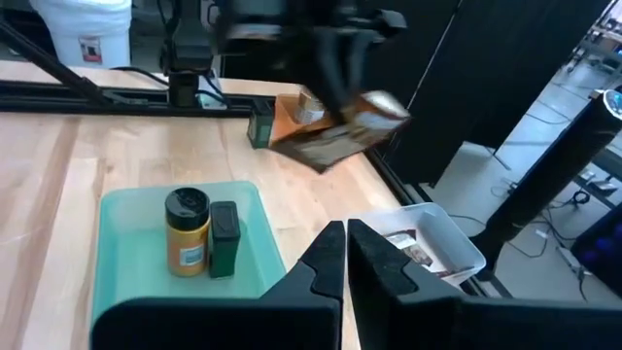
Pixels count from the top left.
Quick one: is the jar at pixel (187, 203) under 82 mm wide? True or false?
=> True
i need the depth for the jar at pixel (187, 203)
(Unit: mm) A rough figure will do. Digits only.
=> 331
